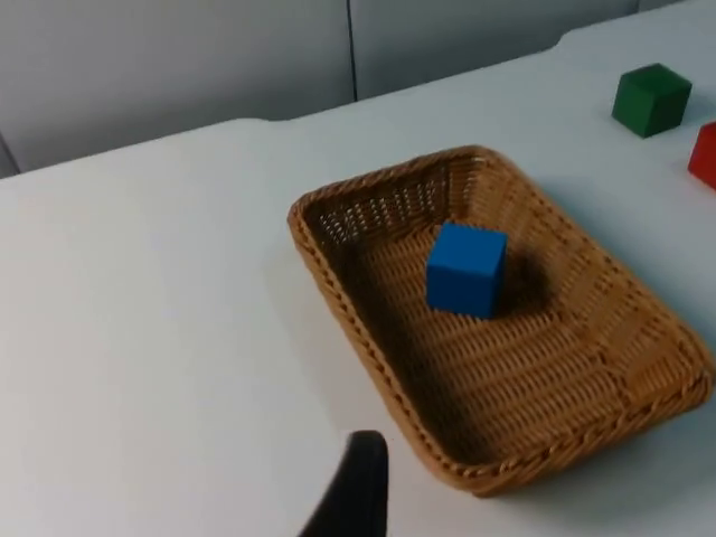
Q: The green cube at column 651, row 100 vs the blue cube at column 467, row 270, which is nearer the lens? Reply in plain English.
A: Comparing the green cube at column 651, row 100 with the blue cube at column 467, row 270, the nearer to the camera is the blue cube.
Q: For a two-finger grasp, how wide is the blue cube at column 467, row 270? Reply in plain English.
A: The blue cube at column 467, row 270 measures 5.5 centimeters across.
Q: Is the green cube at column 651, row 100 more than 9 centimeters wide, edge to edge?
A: no
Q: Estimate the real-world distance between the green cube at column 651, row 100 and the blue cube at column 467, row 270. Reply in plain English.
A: From the green cube at column 651, row 100 to the blue cube at column 467, row 270 it is 32.2 centimeters.
